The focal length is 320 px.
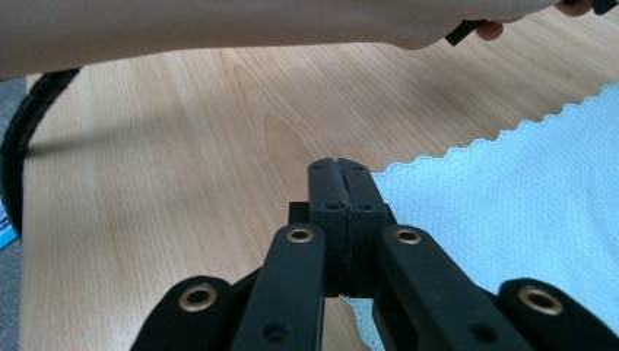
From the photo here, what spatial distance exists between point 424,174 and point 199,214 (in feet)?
0.414

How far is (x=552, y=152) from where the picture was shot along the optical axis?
0.196 m

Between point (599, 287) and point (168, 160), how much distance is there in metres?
0.228

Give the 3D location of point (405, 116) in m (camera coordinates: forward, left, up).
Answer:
(0.212, -0.064, 0.039)

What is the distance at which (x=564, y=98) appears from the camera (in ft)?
0.748

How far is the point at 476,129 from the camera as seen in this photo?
0.677 ft

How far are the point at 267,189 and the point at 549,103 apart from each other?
0.209 m

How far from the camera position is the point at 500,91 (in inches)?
9.06

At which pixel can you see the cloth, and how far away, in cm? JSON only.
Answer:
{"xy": [510, 204], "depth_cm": 17.3}

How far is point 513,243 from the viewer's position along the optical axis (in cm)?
15.9

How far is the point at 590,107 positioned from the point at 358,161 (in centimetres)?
17.8

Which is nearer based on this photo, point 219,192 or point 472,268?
point 472,268

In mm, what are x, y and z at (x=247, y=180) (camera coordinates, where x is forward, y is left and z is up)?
(177, 34, -3)

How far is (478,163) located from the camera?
0.621ft

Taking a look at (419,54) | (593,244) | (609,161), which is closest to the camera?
(593,244)

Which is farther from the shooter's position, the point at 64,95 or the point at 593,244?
the point at 64,95

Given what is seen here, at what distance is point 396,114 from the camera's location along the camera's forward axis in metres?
0.212

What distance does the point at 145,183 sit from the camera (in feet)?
0.568
